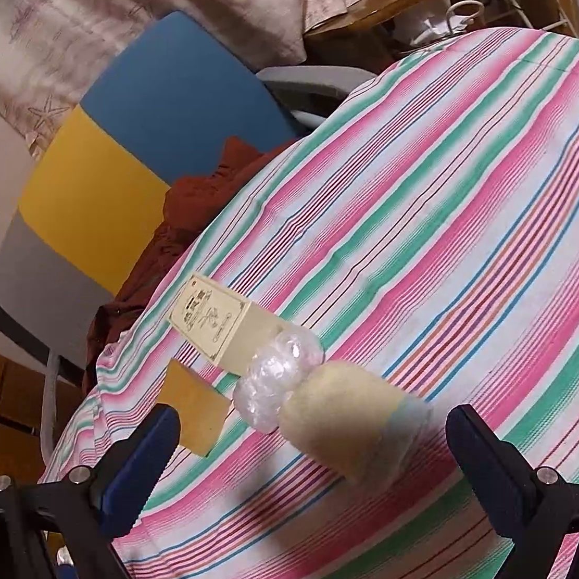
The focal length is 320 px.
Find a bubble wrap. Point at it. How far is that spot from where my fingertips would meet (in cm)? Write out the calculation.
Where the fingertips would meet: at (315, 399), depth ~ 12.9 cm
Bubble wrap: at (275, 379), depth ~ 19.4 cm
Forward = object depth - fingertip depth = 19.4 - 12.9 = 6.5 cm
Right of the fingertips ~ -2.4 cm
Down from the fingertips ~ 0.6 cm
Straight-line distance = sqrt(forward**2 + right**2 + down**2) = sqrt(6.5**2 + (-2.4)**2 + 0.6**2) = 7.0 cm
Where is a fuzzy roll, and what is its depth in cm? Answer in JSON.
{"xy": [350, 426], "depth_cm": 14.3}
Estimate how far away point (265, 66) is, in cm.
71.6
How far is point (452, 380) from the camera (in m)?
0.162
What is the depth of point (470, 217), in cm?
19.5
